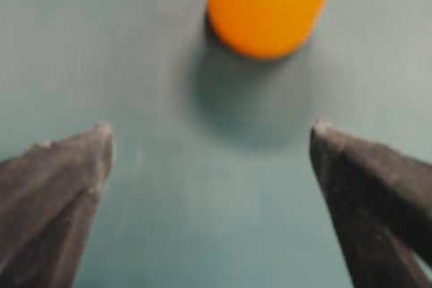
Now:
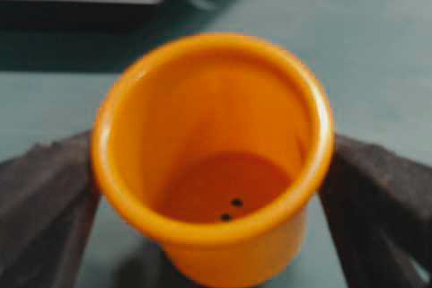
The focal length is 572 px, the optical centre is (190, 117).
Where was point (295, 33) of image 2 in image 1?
out of view
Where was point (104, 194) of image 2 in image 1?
moved
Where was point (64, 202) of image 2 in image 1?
on the gripper
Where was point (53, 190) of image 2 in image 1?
on the gripper
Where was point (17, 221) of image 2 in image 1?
on the gripper
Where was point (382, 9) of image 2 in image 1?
out of view
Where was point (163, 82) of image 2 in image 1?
out of view
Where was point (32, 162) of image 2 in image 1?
on the gripper
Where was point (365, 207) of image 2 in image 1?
on the gripper
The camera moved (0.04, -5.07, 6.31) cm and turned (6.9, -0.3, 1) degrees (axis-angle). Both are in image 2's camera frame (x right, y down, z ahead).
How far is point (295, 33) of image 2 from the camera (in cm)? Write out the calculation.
Same point in image 1: out of view, so can't triangulate
Depth ≈ 24.2 cm
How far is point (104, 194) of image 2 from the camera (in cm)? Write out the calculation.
Same point in image 1: it moved, so can't triangulate
Depth ≈ 12.9 cm
